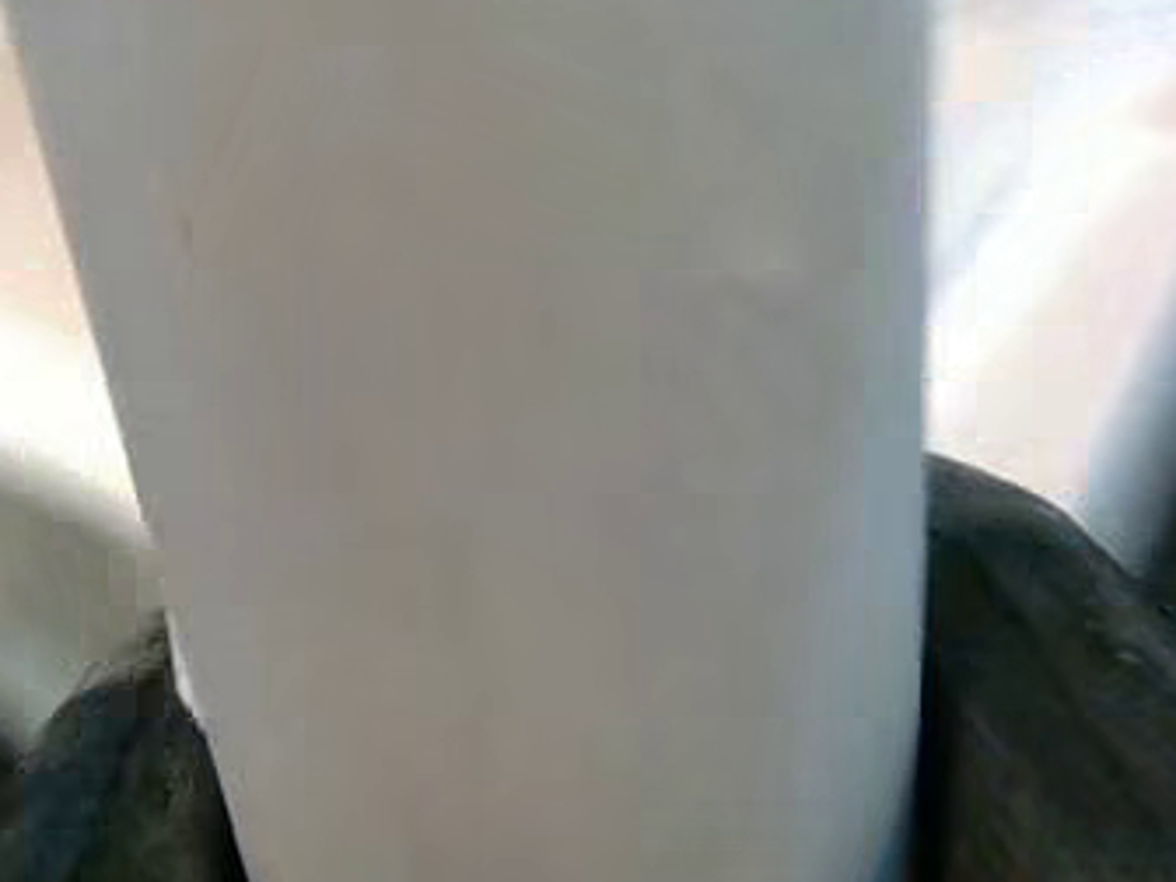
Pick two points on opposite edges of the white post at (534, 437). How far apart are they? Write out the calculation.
Real size ≈ 3.4 cm
Opposite edges: (127, 437), (918, 437)
Size in pixels = 918 - 127 = 791 px
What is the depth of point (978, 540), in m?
0.071
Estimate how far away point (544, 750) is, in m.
0.058
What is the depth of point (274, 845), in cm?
6.4
